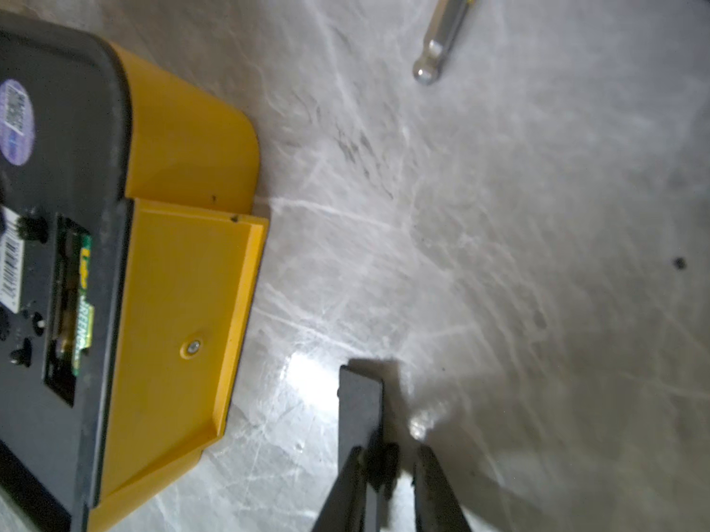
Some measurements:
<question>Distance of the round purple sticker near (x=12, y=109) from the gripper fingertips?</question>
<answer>Approx. 6.0 in.</answer>
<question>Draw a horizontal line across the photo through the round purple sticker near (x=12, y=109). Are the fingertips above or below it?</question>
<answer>Below.</answer>
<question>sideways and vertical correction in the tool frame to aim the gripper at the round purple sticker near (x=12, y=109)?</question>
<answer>Left: 4.5 in, then up: 3.5 in.</answer>
